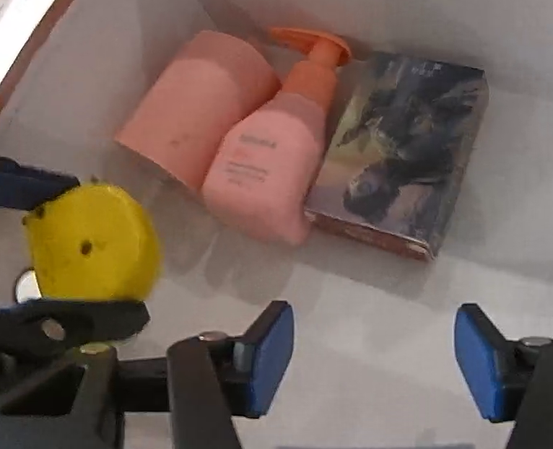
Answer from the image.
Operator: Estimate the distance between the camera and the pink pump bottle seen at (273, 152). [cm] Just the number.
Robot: 22.3
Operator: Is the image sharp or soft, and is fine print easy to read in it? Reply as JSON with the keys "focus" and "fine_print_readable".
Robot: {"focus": "soft", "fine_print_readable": false}
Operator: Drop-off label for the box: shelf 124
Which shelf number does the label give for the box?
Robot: The label gives shelf 124 for the box.
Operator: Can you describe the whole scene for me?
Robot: A pink cylindrical item, a pink bottle with an orange pump top and a box with a dark picture on it sit close together on a pale surface. Dark gripper parts with blue tips reach in from the bottom. A round yellow part held between dark pieces is at the left.
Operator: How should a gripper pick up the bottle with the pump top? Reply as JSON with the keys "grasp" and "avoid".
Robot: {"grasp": "hold the body gently from the sides", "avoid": "pressing down on the pump"}
